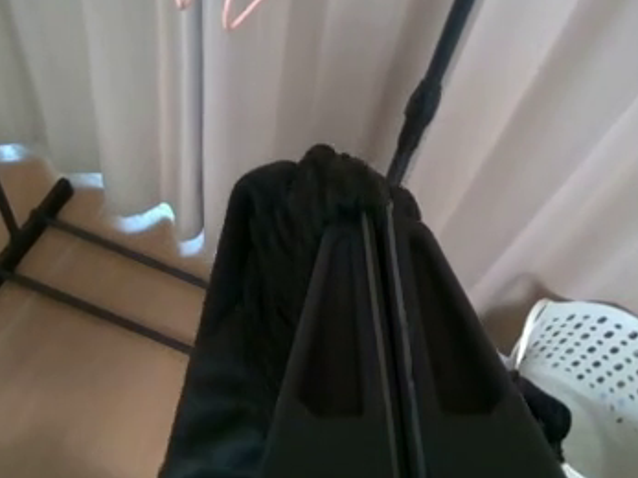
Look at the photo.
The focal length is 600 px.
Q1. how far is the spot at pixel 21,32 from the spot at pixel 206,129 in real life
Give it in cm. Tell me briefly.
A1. Close to 40.6 cm.

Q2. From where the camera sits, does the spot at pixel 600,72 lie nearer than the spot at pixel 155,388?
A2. Yes

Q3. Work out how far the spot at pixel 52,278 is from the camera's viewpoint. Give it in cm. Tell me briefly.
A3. 137.2 cm from the camera.

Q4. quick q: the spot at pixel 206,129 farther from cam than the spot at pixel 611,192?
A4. Yes

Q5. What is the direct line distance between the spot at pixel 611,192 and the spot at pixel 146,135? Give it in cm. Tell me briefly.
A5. About 90.6 cm apart.

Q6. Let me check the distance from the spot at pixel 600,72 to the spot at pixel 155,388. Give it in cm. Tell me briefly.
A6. My estimate is 101.9 cm.

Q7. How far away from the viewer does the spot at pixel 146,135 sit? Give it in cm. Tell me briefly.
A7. Approximately 127.4 cm.

